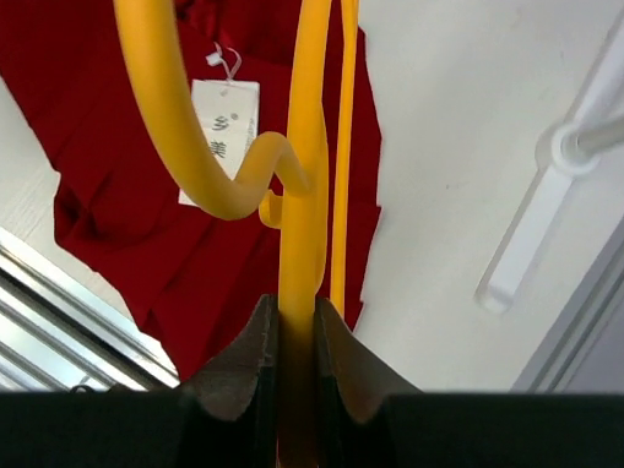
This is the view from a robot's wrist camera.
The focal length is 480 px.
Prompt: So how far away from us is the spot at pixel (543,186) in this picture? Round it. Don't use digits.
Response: Forty-nine centimetres

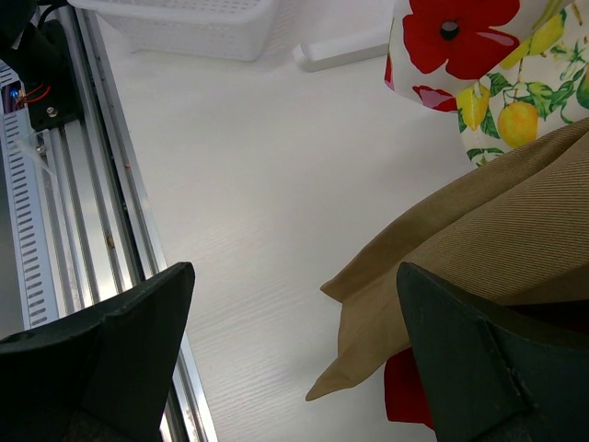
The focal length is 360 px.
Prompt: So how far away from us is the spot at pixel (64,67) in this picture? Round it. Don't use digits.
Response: Fifty-two centimetres

